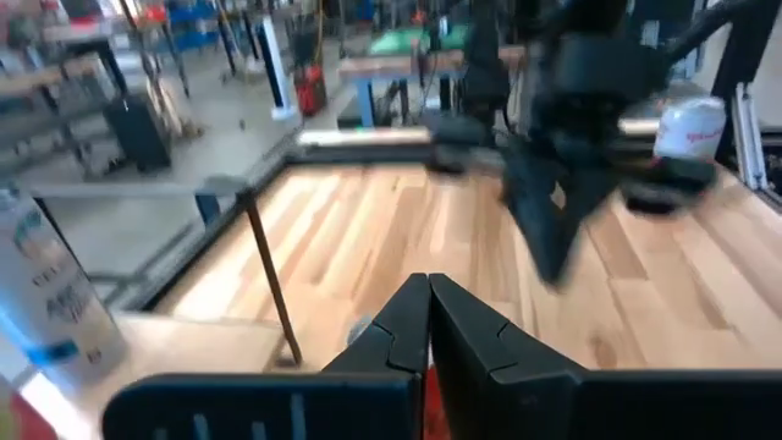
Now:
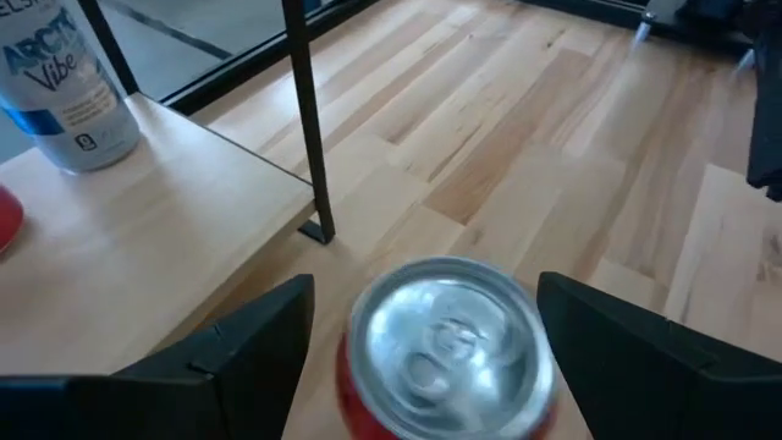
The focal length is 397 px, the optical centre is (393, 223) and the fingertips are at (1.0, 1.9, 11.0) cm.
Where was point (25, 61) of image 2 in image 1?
[58, 306]
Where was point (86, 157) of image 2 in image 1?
[91, 369]
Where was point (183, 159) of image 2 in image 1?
[168, 346]
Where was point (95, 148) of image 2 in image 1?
[100, 358]
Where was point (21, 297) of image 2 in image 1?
out of view
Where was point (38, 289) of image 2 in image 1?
out of view
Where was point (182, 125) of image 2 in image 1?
[155, 323]
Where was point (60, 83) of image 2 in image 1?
[81, 316]
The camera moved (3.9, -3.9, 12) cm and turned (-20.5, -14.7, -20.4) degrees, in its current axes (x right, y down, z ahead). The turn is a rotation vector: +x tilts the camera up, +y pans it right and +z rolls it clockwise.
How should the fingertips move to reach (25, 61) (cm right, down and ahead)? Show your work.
In image 1: (58, 306)
Lens distortion: small
Corrected for the turn = (58, 306) rotated by (20.5, 14.7, 20.4) degrees = (211, 72)
Parallax in x = 211 - 25 = 186 px
Pixels from centre = 211 - 393 = -182 px
Depth = (focal length * move right - pixels from centre * move ahead) / parallax = (397 * 3.9 - (-182) * 12) / 186 = (1548.3 - (-2184)) / 186 = 3732.3 / 186 = 20.1 cm
Right of the camera: about -18.9 cm
Down from the camera: about -8.3 cm
From the fingertips = (right, down, depth) - fingertips = (-18.9, -8.3, 20.1) - (1.0, 1.9, 11.0) = (-19.9, -10.2, 9.1) cm
Between the fingers? no
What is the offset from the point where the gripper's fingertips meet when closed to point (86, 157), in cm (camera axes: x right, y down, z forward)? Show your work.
In image 1: (91, 369)
Lens distortion: small
Corrected for the turn = (91, 369) rotated by (20.5, 14.7, 20.4) degrees = (228, 135)
Parallax in x = 228 - 86 = 142 px
Pixels from centre = 228 - 393 = -165 px
Depth = (focal length * move right - pixels from centre * move ahead) / parallax = (397 * 3.9 - (-165) * 12) / 142 = (1548.3 - (-1980)) / 142 = 3528.3 / 142 = 24.8 cm
Right of the camera: about -19.5 cm
Down from the camera: about -4.2 cm
From the fingertips = (right, down, depth) - fingertips = (-19.5, -4.2, 24.8) - (1.0, 1.9, 11.0) = (-20.5, -6.1, 13.8) cm
Between the fingers? no
